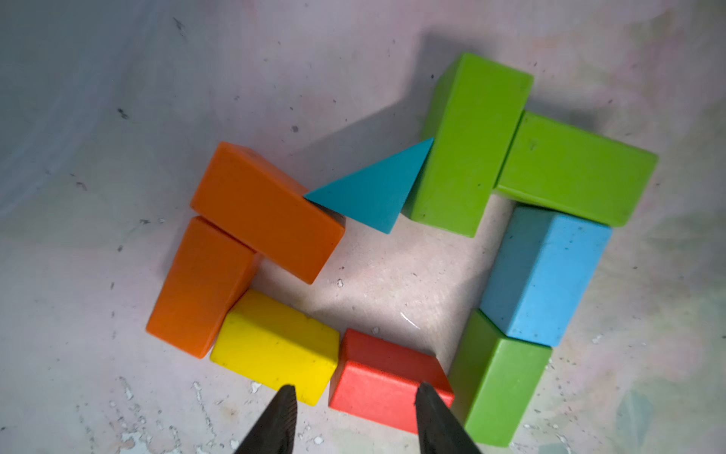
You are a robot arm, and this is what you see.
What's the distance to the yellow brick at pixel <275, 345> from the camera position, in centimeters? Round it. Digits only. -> 12
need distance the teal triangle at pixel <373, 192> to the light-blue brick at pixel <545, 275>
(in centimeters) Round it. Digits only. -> 9
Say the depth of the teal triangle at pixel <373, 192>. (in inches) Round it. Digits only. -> 4
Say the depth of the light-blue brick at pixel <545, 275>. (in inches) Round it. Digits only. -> 5
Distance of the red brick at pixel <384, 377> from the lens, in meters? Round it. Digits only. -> 0.13
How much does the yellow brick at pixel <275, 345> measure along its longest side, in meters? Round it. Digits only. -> 0.06
